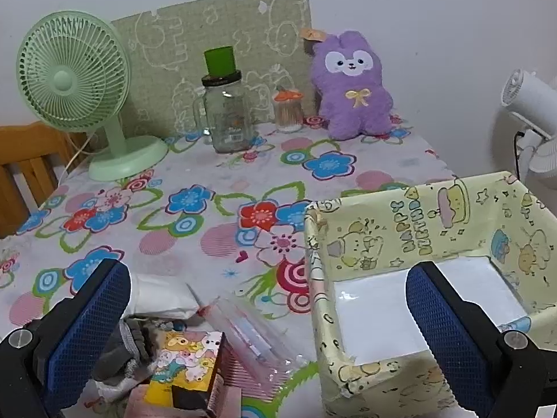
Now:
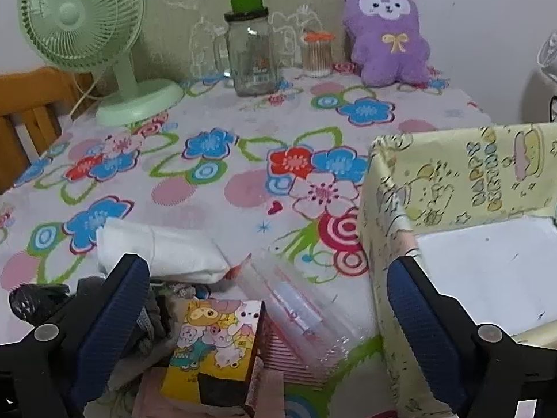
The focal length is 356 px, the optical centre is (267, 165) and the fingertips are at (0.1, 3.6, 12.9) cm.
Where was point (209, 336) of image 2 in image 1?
[181, 358]
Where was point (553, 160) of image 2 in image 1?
[480, 208]
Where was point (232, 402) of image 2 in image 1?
[196, 406]
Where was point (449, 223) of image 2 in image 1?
[384, 267]
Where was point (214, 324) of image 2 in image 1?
[185, 349]
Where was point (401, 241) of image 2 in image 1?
[315, 288]
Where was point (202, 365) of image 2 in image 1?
[175, 380]
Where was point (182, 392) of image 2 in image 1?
[159, 400]
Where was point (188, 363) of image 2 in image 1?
[164, 378]
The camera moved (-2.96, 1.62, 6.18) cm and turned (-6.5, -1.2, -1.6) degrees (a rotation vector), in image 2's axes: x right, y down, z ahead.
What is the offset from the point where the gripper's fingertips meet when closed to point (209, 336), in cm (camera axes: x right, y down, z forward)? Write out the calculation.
Same point in image 1: (181, 358)
Lens distortion: too large to triangulate
Estimated depth ≈ 18.7 cm
Right of the camera ≈ -3.4 cm
Down from the camera ≈ 9.9 cm
Offset = (right, down, depth) − fingertips = (-3.4, 9.9, 18.7) − (0.1, 3.6, 12.9) = (-3.5, 6.3, 5.8) cm
If I closed now, would that point be between the fingertips? no
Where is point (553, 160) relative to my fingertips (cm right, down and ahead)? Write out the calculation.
Same point in image 1: (480, 208)
Lens distortion: too large to triangulate
Estimated depth ≈ 21.6 cm
Right of the camera ≈ 22.9 cm
Down from the camera ≈ -0.4 cm
Offset = (right, down, depth) − fingertips = (22.9, -0.4, 21.6) − (0.1, 3.6, 12.9) = (22.8, -4.0, 8.7) cm
If I closed now, would that point be between the fingertips? no
